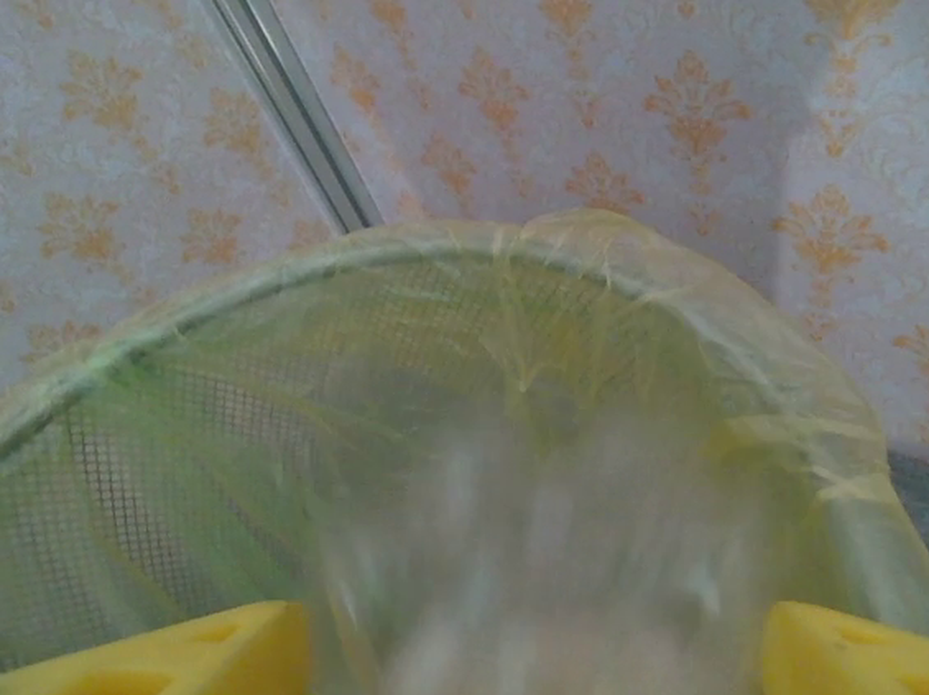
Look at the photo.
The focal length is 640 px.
whats the distance gripper tips -> the bin near x=413, y=250
No need to be exact. Tell me briefly.
Answer:
My estimate: 14 centimetres.
